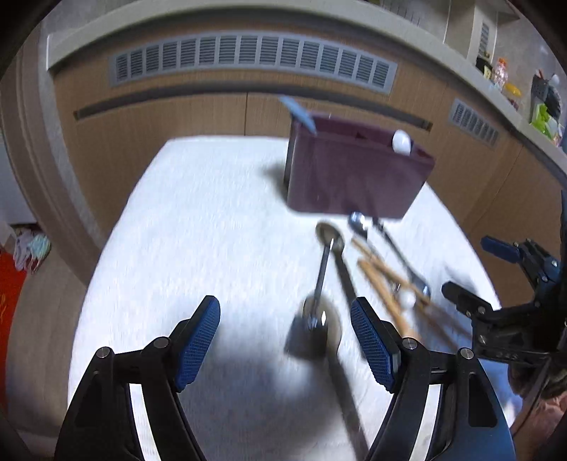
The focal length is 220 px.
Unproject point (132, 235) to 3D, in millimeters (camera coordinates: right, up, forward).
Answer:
(-174, -4, 207)

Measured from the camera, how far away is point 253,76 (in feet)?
1.083

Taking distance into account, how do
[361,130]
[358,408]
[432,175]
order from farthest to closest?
[432,175] → [361,130] → [358,408]

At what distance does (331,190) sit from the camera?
24.3cm

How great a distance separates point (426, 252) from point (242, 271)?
0.242 m

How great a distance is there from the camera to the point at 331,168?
0.725ft

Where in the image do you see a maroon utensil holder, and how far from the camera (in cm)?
(354, 174), 22.7 cm

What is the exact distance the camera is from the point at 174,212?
24.1 cm

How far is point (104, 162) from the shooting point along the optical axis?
396mm

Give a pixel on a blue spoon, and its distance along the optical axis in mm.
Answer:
[298,115], 212 mm

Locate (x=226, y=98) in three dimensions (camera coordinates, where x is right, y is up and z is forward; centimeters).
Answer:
(-11.1, 25.7, 35.8)

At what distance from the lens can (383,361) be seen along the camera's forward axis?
6.5cm

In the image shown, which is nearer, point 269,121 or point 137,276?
point 137,276

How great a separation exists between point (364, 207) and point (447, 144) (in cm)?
44.2

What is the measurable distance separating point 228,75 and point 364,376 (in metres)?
0.479

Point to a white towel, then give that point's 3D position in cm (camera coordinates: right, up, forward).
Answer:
(198, 227), at (-9.4, 0.4, 23.0)

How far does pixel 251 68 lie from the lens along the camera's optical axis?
318 millimetres

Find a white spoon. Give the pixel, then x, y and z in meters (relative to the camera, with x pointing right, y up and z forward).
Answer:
[402, 142], at (0.169, 0.128, 0.260)

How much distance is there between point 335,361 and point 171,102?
1.607 ft

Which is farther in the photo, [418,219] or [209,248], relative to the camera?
[418,219]

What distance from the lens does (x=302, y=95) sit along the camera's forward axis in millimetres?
378

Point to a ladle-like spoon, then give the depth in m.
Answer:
(315, 312), 0.180 m
